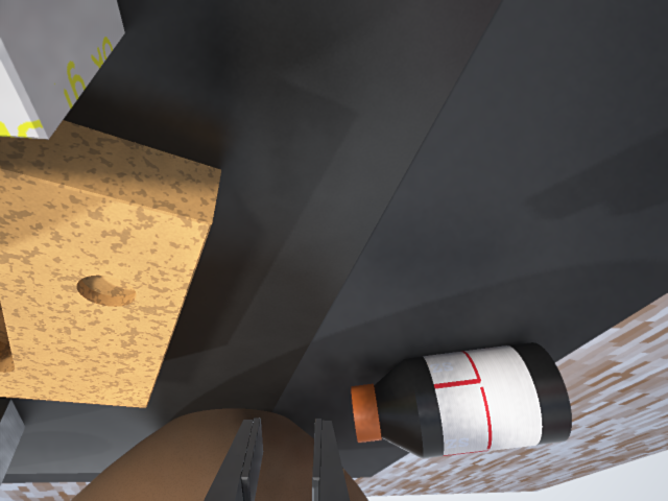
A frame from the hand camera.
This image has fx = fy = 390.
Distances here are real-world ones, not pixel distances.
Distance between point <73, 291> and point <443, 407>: 0.17 m
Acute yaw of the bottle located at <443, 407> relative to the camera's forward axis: 87°
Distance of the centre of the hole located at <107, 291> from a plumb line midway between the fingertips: 0.07 m
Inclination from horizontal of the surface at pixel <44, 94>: 90°
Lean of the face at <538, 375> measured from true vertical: 2°
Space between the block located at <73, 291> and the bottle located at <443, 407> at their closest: 0.10 m
